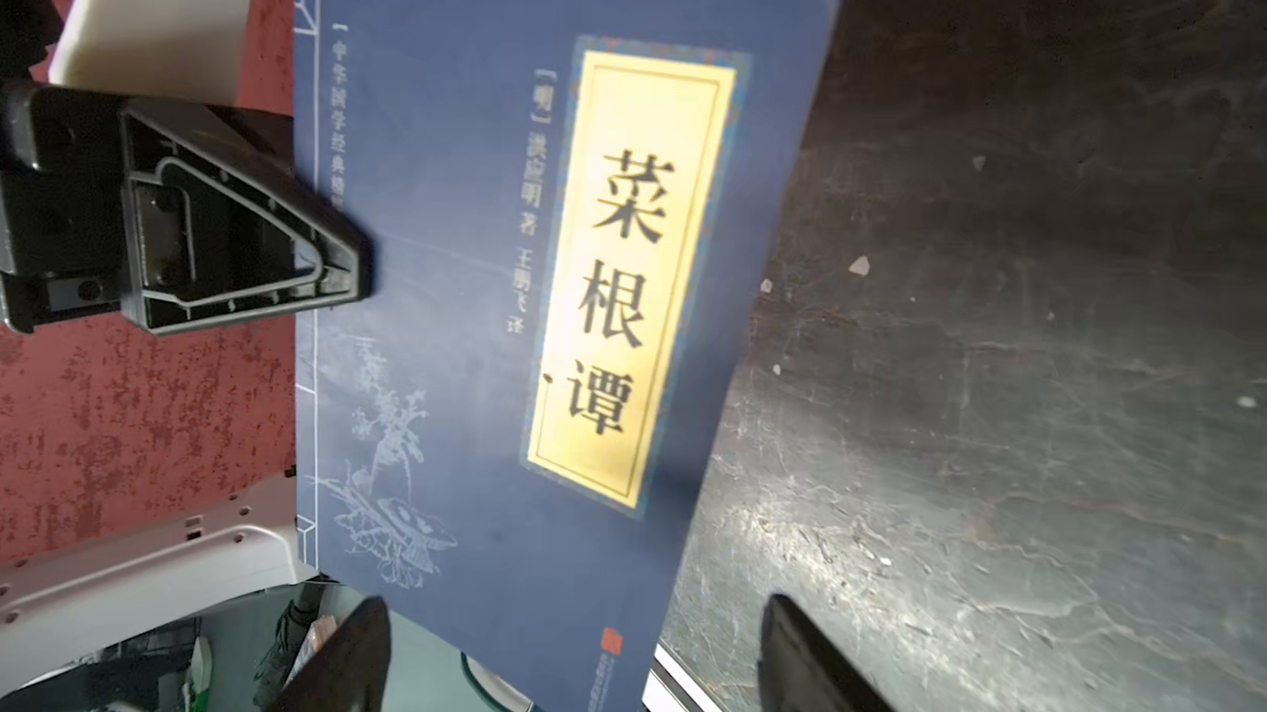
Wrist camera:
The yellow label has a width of 1.2 inches.
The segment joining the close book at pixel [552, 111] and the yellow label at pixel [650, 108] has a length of 0.8 inches.
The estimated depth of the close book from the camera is 4.4 inches.
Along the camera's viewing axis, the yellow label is 4.0 inches out.
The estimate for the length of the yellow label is 3.6 inches.
